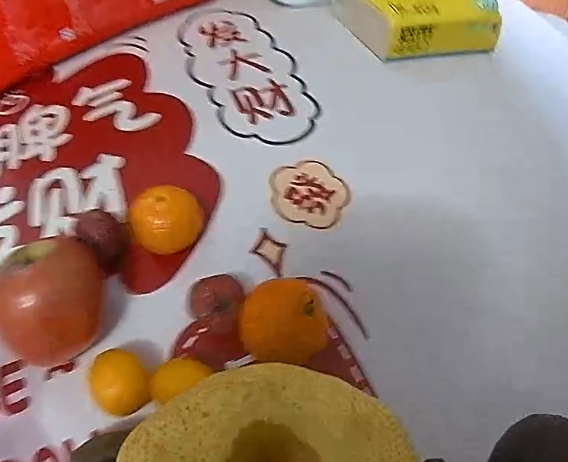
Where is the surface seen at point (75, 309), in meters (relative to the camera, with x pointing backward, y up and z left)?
(-0.212, -0.035, 0.102)

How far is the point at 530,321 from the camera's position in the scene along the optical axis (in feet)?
0.839

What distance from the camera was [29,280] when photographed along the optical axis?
205mm

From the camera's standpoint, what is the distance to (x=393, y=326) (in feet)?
0.824

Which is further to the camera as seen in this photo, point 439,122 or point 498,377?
point 439,122

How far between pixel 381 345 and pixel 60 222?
0.220 m

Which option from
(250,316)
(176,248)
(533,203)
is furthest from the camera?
(533,203)

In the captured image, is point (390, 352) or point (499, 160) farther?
point (499, 160)

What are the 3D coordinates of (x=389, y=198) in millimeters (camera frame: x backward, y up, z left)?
(-305, 23, -69)

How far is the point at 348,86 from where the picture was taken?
374 mm

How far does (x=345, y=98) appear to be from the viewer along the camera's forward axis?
36.4 cm

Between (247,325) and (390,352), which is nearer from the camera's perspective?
(247,325)

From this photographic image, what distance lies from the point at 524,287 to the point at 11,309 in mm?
295

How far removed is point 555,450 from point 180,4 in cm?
48.3

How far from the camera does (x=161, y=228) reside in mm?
255

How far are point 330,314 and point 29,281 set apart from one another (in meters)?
0.160

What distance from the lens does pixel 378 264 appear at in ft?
0.900

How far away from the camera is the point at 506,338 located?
24.9cm

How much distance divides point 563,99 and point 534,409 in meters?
0.320

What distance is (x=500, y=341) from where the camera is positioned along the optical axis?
24.8 cm

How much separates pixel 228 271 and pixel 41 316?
0.109 meters

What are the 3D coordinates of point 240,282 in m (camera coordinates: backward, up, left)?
(-0.265, -0.029, 0.024)

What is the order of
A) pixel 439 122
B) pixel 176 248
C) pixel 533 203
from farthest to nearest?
pixel 439 122, pixel 533 203, pixel 176 248
